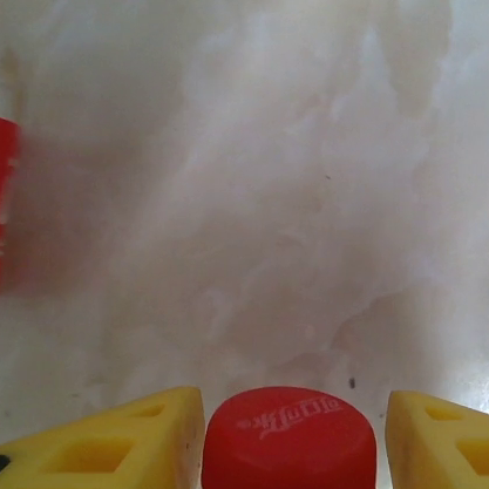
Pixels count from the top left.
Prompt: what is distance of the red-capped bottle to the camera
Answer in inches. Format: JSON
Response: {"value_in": 2.9}

